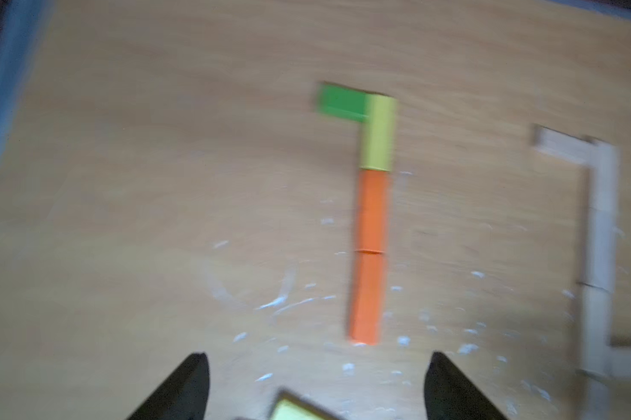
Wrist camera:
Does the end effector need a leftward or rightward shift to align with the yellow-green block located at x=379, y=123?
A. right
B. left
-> A
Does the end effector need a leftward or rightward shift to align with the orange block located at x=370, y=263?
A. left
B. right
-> B
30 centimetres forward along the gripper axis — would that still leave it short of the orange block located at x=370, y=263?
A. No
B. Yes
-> A
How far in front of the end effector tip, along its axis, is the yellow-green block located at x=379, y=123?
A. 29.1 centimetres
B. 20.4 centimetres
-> A
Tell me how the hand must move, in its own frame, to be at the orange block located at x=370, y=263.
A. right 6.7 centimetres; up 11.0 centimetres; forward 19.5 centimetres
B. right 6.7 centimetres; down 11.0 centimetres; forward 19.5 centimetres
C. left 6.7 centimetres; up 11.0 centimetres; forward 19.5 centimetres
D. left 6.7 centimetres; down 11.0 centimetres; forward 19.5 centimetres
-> B
